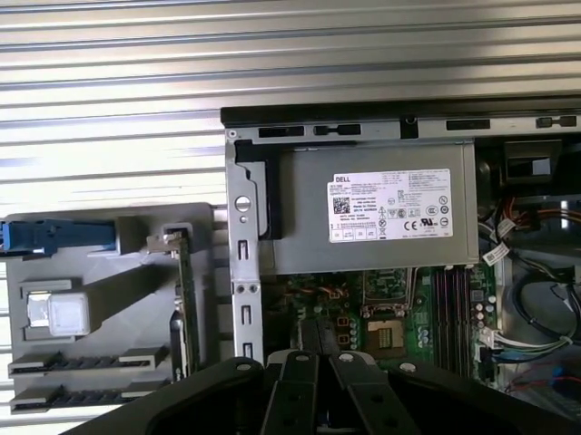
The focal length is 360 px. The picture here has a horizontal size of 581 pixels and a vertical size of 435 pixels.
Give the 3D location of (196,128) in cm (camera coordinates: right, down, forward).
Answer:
(-9.9, -9.8, 37.6)

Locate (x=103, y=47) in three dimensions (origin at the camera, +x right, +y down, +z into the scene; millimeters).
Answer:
(-197, -184, 375)

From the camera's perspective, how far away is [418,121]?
21.2cm

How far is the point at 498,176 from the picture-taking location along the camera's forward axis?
34.7 centimetres

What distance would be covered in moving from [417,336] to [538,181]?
204 millimetres

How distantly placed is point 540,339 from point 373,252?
0.284 m

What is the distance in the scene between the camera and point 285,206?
8.74 inches

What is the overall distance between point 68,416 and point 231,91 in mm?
387

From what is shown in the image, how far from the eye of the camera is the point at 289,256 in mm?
223

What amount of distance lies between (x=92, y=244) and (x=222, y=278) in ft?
0.427

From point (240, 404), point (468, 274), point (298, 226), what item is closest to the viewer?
point (240, 404)

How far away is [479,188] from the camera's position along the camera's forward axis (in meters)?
0.374

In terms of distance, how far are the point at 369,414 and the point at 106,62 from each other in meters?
0.421

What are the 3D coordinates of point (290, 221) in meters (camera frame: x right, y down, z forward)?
(-0.001, 0.000, 0.222)

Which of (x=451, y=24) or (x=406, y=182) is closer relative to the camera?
(x=406, y=182)

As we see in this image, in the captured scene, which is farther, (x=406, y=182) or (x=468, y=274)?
(x=468, y=274)

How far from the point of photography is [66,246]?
0.269 meters

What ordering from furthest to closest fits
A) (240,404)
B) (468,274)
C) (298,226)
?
(468,274)
(298,226)
(240,404)

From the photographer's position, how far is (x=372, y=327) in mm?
366

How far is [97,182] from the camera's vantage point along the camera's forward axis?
37.7 cm

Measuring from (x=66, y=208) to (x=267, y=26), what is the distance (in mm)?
286

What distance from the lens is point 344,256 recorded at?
22.4cm

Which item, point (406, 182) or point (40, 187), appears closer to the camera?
point (406, 182)
